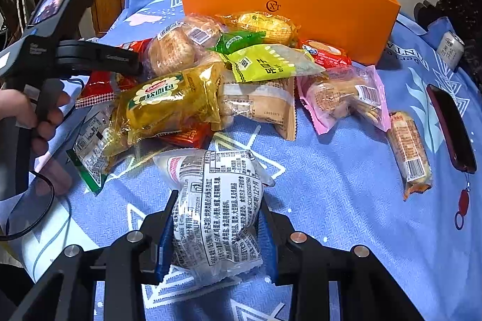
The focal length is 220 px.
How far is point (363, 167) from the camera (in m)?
0.173
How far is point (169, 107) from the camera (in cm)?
16.7
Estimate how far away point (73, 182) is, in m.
0.187
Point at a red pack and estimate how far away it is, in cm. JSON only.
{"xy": [327, 56], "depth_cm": 23.3}
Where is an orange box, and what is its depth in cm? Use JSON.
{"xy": [340, 6], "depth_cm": 20.6}
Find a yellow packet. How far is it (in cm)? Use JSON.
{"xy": [174, 102], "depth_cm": 16.6}
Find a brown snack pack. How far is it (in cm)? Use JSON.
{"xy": [403, 134], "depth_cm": 16.2}
